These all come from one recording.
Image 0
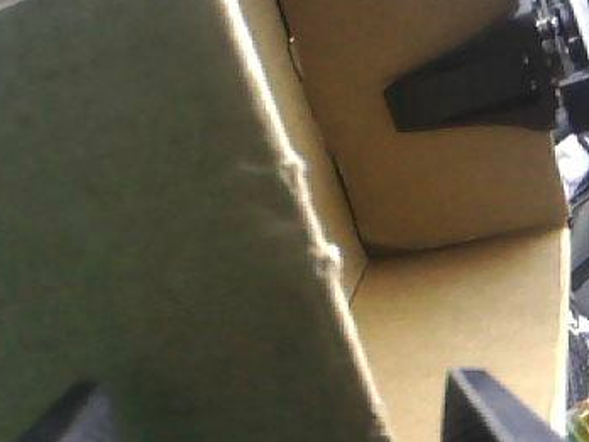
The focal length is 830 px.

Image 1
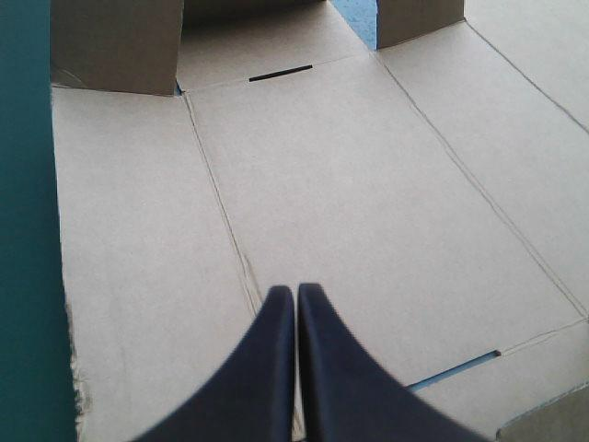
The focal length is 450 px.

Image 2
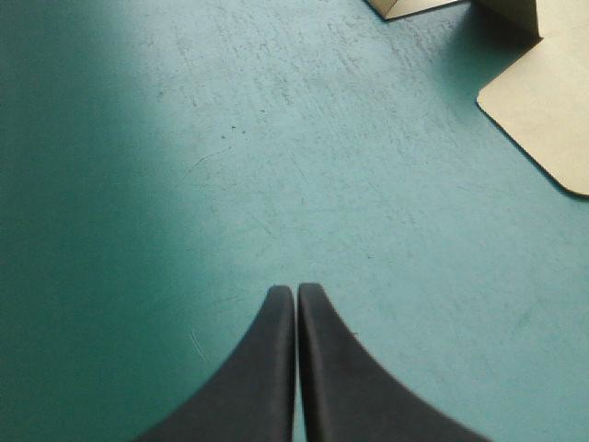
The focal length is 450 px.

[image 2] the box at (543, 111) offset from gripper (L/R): 8 inches to the right
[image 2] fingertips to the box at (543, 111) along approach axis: 11 inches
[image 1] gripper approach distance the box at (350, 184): 8 inches
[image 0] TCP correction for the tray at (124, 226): 1 inch to the left / 1 inch up
